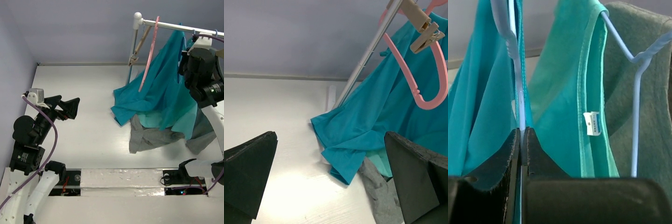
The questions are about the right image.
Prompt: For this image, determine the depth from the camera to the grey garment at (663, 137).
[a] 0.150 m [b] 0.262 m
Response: [b] 0.262 m

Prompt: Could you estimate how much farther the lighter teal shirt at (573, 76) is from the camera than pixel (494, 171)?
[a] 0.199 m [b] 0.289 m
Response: [a] 0.199 m

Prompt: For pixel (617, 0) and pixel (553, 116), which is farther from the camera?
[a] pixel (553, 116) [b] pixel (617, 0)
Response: [b] pixel (617, 0)

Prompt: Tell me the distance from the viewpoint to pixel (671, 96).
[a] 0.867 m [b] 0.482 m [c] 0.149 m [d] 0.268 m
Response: [d] 0.268 m

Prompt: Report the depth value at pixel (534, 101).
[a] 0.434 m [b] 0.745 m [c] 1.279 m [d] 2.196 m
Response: [a] 0.434 m

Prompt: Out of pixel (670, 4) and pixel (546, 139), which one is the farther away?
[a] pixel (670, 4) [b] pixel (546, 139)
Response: [a] pixel (670, 4)

